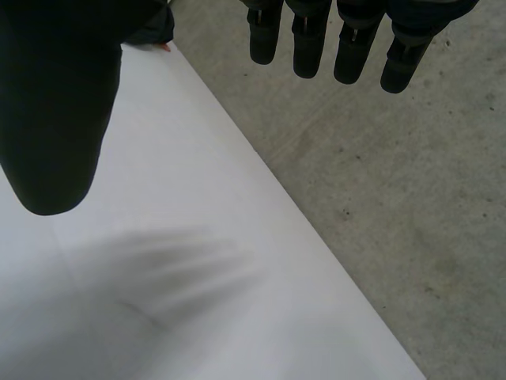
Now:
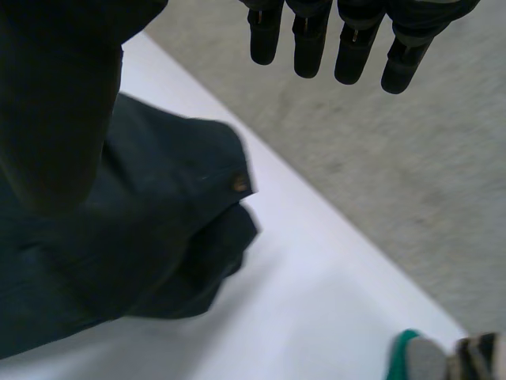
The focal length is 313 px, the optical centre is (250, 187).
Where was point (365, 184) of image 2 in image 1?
[375, 238]
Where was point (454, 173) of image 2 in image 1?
[471, 243]
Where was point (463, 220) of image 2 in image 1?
[477, 296]
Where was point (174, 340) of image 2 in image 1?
[153, 322]
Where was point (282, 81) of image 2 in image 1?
[307, 121]
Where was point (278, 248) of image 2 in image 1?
[281, 271]
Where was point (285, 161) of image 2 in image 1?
[293, 199]
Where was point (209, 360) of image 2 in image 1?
[189, 360]
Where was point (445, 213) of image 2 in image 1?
[458, 285]
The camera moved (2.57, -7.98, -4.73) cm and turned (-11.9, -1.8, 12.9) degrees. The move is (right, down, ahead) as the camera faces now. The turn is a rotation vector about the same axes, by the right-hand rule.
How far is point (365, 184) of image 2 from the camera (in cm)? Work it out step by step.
Match in image 1: (375, 238)
Lens distortion: small
Corrected for the turn = (375, 238) rotated by (11.9, 1.8, -12.9) degrees = (387, 143)
Disparity in y = 143 - 184 = -41 px
Pixels from centre = 143 - 187 = -44 px
Depth = (focal length × move down - pixels from centre × move ahead) / disparity = (313 × (-7.98) - (-44) × (-4.73)) / (-41) = (-2497.74 - 208.12) / (-41) = -2705.86 / (-41) = 66.0 cm
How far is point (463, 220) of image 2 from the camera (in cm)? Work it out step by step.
Match in image 1: (477, 296)
Lens distortion: small
Corrected for the turn = (477, 296) rotated by (11.9, 1.8, -12.9) degrees = (496, 176)
Disparity in y = 176 - 220 = -44 px
Pixels from centre = 176 - 187 = -11 px
Depth = (focal length × move down - pixels from centre × move ahead) / disparity = (313 × (-7.98) - (-11) × (-4.73)) / (-44) = (-2497.74 - 52.03) / (-44) = -2549.77 / (-44) = 57.9 cm
